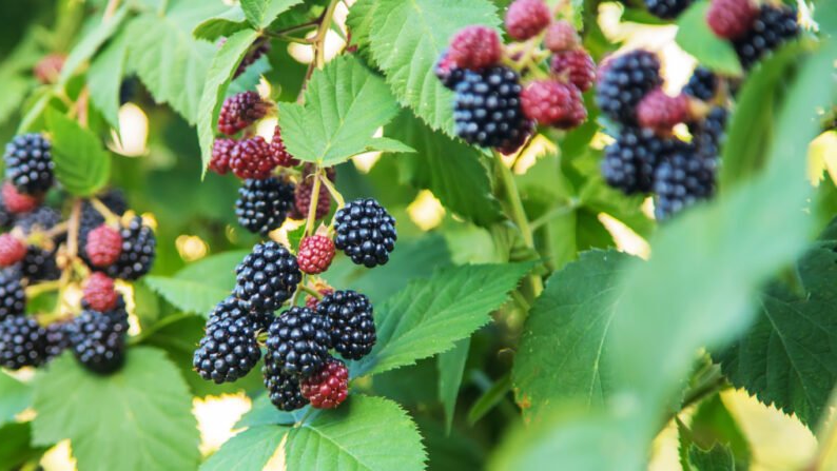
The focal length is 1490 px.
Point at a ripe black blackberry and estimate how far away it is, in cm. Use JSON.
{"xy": [489, 106], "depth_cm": 39.5}
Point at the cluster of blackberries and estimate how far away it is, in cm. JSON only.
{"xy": [55, 259], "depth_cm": 58.5}
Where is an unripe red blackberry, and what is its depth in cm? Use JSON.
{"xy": [553, 103], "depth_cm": 39.1}
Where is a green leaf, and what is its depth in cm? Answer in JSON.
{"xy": [438, 314], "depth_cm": 46.7}
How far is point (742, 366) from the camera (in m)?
0.466
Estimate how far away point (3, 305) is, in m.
0.560
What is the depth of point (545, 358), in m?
0.464
